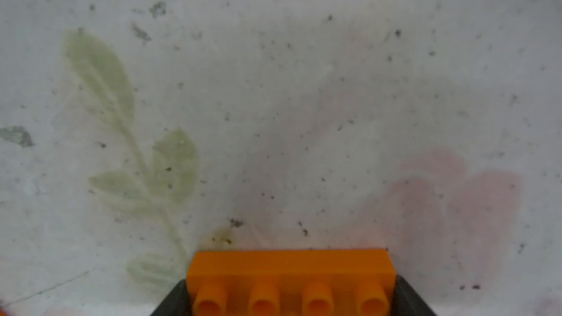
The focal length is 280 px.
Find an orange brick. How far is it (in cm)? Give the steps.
Location: (273, 301)
Edges: (192, 307), (390, 304)
Size in the image = √((390 - 192)² + (307 - 304)²) = 198 px
Real size ≈ 5.9 cm
Distance = focal length × real size / size in the image = 280 × 5.9 / 198 = 8.3 cm
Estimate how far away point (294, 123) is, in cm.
7.8
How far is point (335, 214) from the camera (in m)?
0.088
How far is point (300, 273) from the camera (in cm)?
8.4
